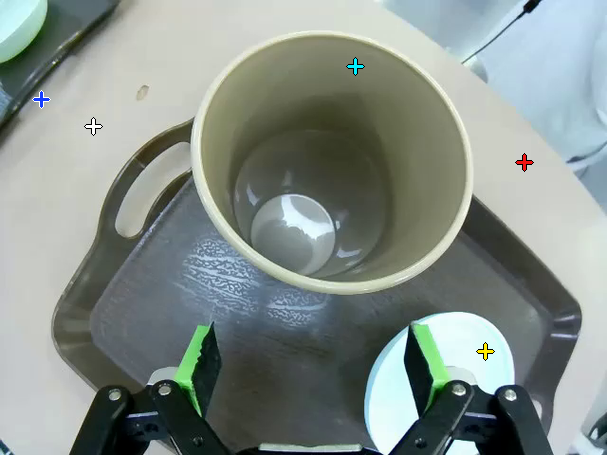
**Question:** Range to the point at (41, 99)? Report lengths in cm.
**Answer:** 24.9

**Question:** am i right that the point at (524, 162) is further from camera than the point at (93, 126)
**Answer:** Yep.

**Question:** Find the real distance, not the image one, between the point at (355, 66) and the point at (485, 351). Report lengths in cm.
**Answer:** 19.4

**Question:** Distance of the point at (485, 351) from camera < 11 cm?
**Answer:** Nope.

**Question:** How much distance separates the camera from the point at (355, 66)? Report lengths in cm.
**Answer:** 11.6

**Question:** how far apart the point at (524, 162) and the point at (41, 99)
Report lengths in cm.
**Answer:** 48.9

